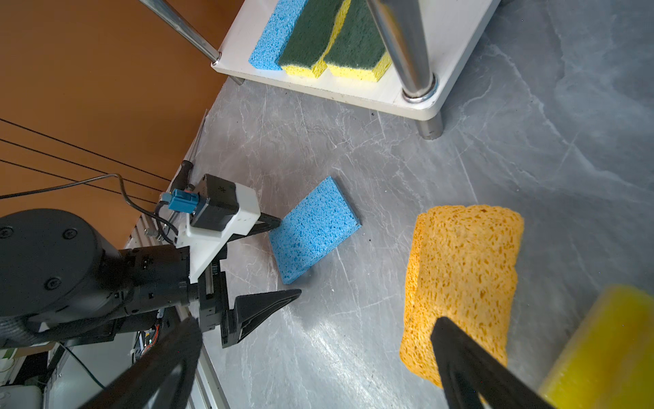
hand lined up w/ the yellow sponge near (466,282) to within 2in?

No.

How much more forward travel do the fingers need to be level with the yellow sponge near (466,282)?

About 4.5cm.

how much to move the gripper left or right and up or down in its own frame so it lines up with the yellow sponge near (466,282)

Right by 9.5cm, down by 2.3cm.

